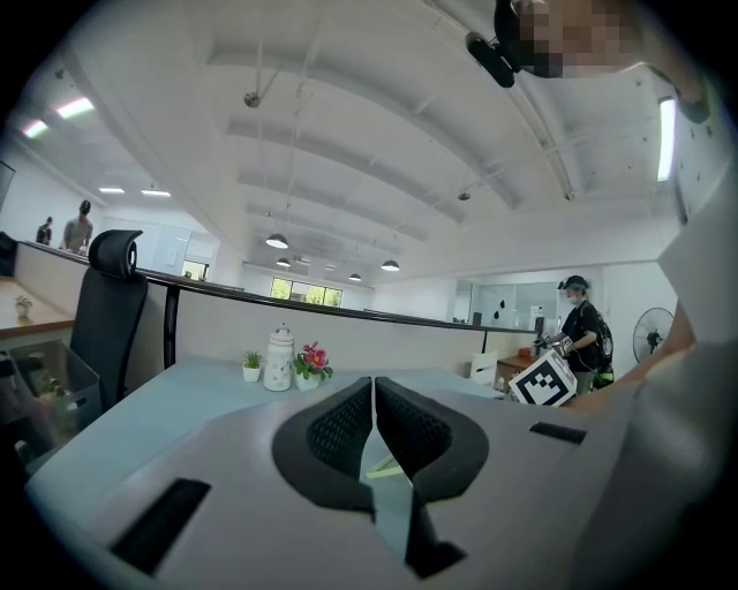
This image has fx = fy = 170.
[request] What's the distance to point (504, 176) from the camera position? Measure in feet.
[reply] 7.4 ft.
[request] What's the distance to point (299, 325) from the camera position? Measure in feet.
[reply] 2.1 ft.
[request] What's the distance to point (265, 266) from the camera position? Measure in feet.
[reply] 16.9 ft.
